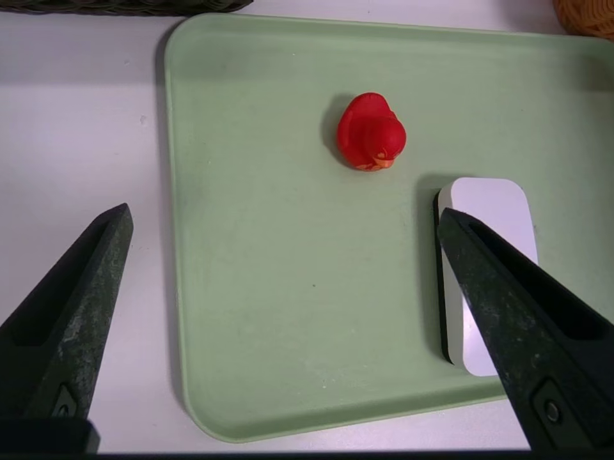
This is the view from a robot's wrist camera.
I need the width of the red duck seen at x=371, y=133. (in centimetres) 4.1 cm
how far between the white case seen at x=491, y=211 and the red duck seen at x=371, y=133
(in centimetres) 9.9 cm
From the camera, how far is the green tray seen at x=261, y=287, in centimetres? 26.2 cm
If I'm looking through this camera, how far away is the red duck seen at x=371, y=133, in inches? 10.0 in
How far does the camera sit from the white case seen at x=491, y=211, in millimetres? 272 mm
